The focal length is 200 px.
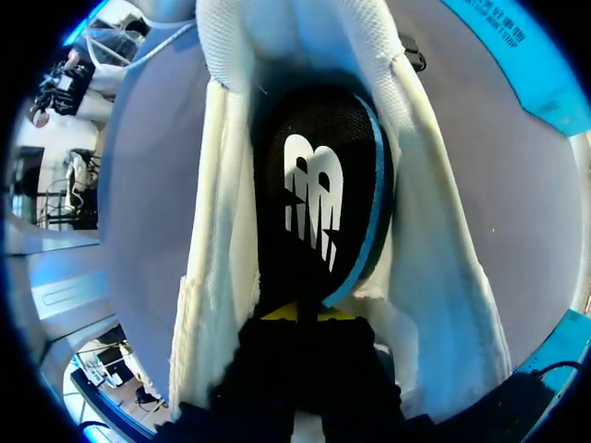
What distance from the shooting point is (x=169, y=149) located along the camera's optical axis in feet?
0.47

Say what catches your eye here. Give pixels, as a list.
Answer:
- black insole (319, 194)

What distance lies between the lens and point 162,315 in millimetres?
153

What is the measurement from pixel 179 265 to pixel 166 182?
7.9 centimetres

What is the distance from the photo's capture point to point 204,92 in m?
0.14

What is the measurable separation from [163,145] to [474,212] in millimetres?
289

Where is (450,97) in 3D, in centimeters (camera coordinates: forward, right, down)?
(10.9, 12.7, -11.6)

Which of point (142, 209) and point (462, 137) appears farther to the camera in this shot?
point (142, 209)

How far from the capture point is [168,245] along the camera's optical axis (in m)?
0.15

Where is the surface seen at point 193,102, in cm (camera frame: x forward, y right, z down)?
(13.8, -11.3, -12.2)

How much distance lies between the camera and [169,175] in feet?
0.47

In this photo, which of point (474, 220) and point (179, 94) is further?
point (179, 94)

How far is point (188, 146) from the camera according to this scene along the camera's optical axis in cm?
13.9

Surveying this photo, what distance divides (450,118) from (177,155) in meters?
0.24

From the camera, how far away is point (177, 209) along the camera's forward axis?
0.14 meters

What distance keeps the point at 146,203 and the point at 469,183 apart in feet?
0.98

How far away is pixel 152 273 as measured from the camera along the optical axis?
0.15 meters
